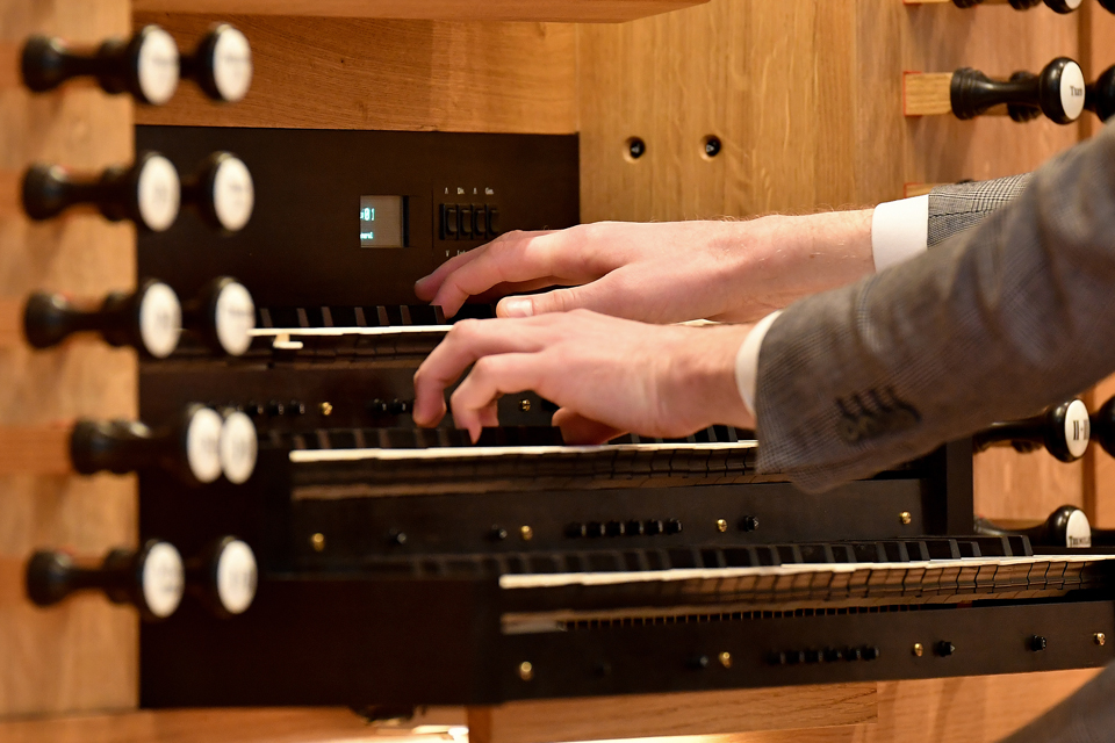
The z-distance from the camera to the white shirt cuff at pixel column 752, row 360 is 113.8 centimetres.
